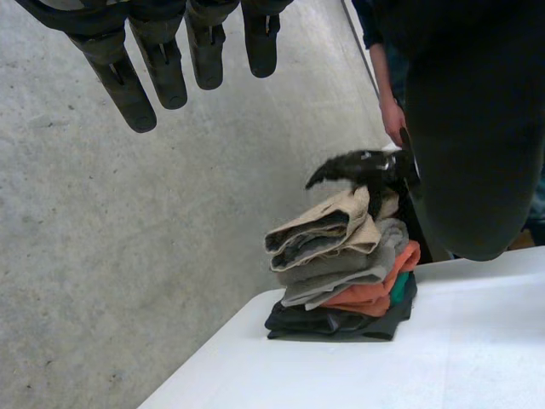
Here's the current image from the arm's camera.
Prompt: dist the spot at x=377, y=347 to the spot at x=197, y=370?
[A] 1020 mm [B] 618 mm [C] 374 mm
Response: C

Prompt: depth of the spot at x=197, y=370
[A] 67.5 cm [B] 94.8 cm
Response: A

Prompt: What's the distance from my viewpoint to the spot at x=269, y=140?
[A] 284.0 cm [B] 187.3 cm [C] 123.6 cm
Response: C

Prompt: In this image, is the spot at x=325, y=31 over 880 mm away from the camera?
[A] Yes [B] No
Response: A

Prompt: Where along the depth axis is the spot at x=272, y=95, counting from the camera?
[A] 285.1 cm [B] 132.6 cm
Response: B

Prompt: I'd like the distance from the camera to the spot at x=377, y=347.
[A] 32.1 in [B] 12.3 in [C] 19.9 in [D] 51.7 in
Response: C

